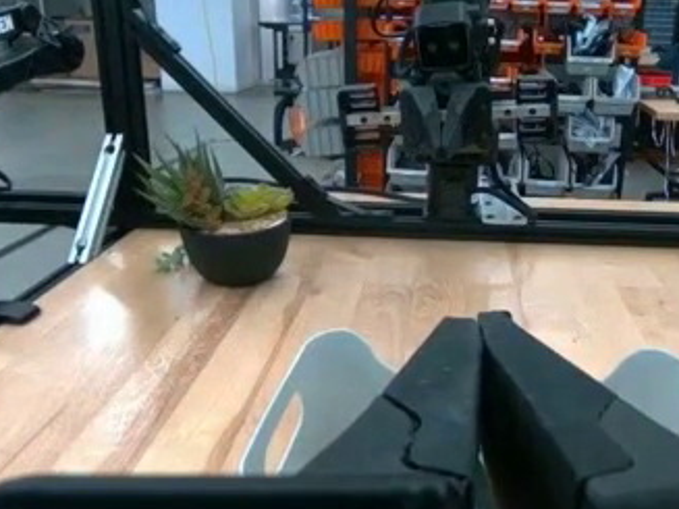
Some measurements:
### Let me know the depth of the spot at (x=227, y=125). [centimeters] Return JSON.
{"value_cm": 73.4}

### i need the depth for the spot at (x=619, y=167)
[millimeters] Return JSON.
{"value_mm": 2247}

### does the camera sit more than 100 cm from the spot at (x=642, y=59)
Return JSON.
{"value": true}

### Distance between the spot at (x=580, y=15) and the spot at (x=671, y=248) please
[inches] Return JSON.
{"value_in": 61.8}

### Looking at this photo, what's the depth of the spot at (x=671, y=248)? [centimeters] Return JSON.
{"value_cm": 68.4}

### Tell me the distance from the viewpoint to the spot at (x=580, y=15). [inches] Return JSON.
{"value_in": 79.0}

